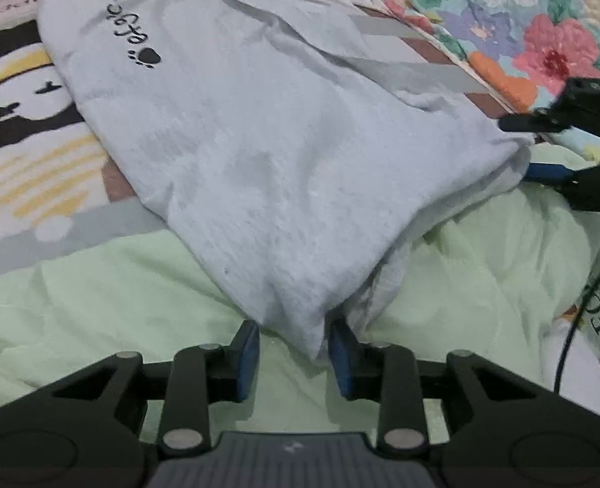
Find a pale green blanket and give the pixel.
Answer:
[35,299]

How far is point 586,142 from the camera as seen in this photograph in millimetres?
394

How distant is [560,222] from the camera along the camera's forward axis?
24.4cm

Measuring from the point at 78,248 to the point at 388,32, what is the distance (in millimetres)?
482

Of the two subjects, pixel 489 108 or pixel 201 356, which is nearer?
pixel 201 356

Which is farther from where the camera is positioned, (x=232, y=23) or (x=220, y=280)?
(x=232, y=23)

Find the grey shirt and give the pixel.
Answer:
[267,142]

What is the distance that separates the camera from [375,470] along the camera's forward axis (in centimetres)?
5.4

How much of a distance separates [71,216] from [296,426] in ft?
0.538

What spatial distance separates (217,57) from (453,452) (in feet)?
1.055

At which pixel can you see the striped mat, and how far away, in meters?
(9, 173), 0.188 meters

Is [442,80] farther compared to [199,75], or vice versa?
[442,80]

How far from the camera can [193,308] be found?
0.171 metres

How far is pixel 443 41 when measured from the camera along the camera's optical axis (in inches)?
19.22

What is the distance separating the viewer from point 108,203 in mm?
197

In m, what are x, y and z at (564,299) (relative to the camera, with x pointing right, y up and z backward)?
(0.193, -0.040, -0.221)

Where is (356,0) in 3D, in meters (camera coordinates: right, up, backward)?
(0.091, 0.383, -0.499)

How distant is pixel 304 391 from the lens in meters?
0.157

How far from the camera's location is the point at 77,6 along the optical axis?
281 millimetres

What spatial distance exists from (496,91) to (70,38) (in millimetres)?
524
